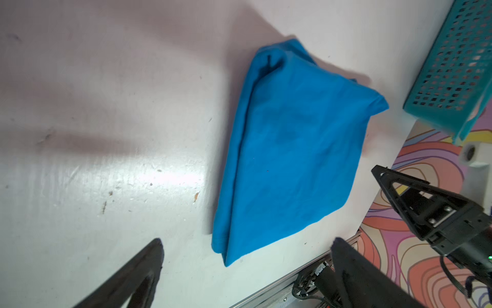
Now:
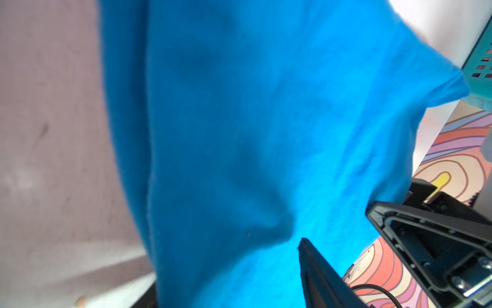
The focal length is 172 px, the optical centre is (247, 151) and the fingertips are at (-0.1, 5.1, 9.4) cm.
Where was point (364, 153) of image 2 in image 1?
[328, 143]
